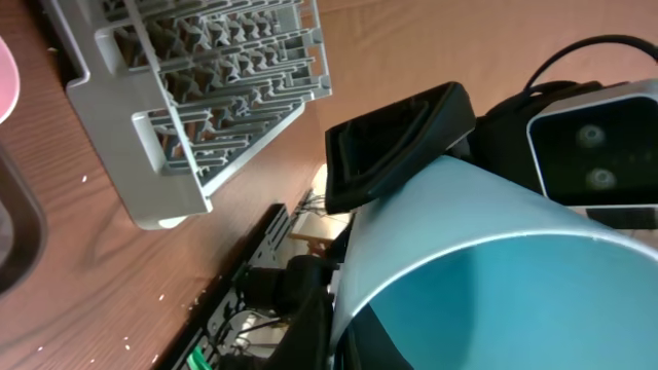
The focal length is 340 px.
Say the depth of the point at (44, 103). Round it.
28 centimetres

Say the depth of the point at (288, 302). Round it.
45 centimetres

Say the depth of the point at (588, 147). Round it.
13 centimetres

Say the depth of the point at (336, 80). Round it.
87 centimetres

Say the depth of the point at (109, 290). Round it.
33 centimetres

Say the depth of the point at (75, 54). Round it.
28 centimetres

